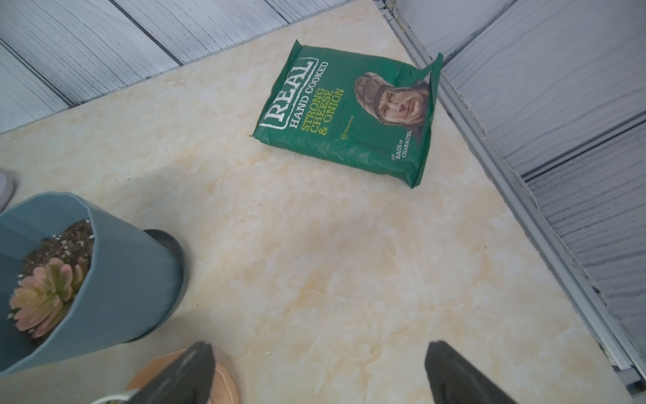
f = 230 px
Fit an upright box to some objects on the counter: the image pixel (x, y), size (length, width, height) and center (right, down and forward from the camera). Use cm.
- green crisp packet: [374, 114], [23.7, 18.9, 3.2], [3.6, -13.2, 33.8] cm

